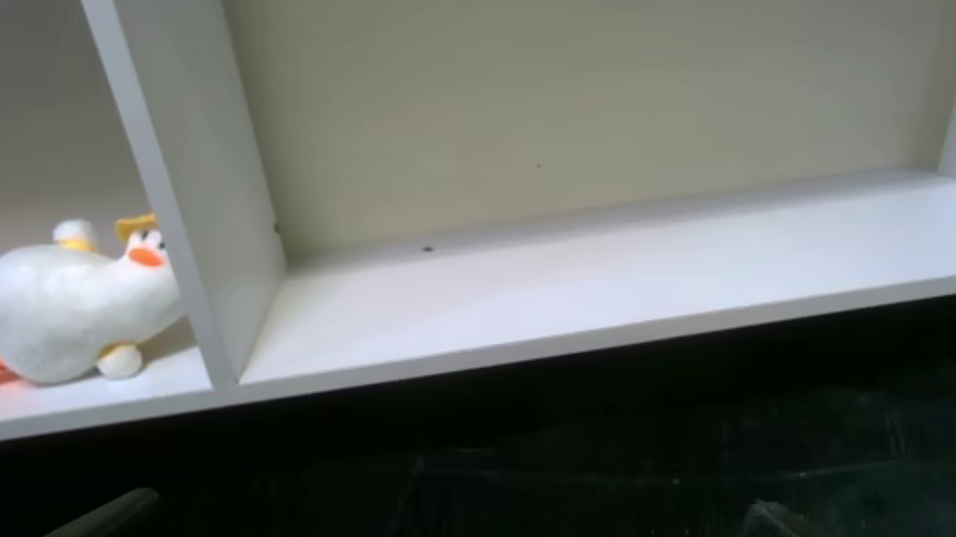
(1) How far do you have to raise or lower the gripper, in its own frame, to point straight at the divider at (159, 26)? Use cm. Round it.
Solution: up: 7
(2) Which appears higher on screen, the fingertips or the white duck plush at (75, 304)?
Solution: The white duck plush at (75, 304)
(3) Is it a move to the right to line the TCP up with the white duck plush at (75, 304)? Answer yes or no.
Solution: No
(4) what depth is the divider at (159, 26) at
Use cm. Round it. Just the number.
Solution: 26
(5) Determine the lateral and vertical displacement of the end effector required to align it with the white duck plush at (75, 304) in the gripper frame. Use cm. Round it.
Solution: left: 19 / down: 6
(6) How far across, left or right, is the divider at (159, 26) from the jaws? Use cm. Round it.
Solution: left: 14
